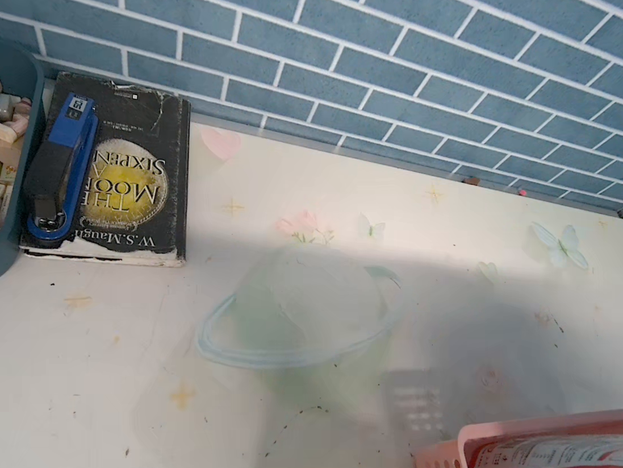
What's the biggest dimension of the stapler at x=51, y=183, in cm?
15.2 centimeters
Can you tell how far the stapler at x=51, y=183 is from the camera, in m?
0.334 meters
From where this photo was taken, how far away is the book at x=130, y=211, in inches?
15.9 inches
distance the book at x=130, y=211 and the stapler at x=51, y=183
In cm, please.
8.2 centimeters
